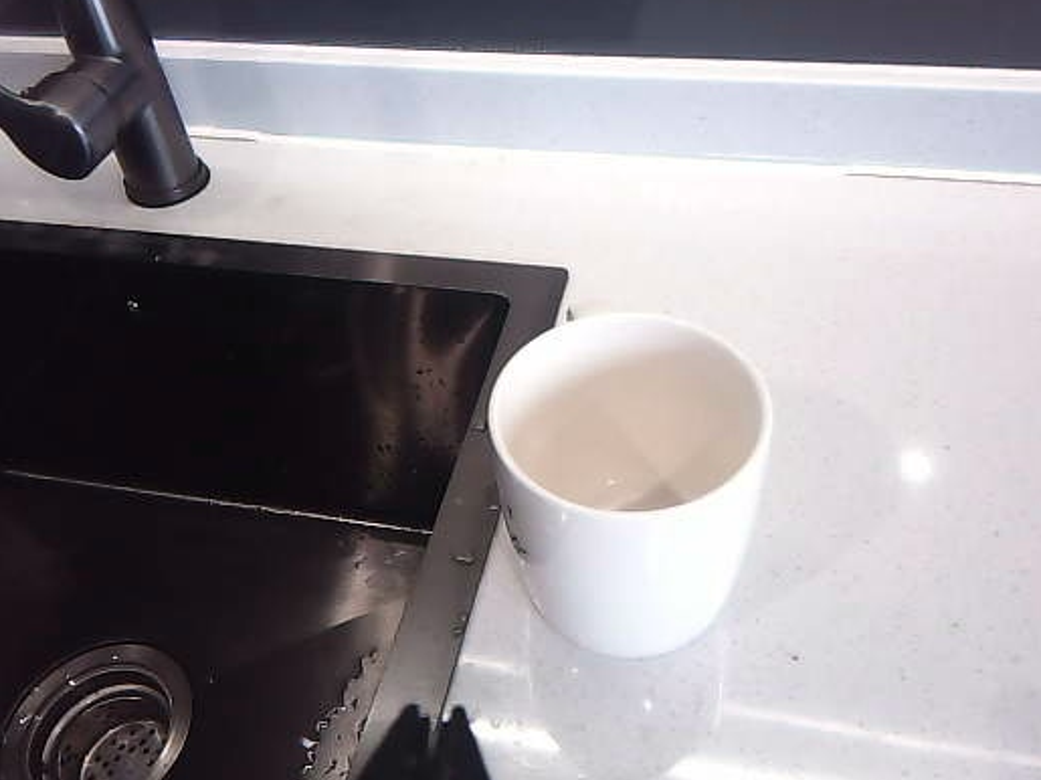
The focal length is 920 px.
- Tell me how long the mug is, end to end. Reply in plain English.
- I'd say 11.6 cm.
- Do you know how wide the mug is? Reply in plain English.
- Probably around 7.7 cm.
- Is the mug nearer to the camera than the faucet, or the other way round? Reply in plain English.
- The closer one is the mug.
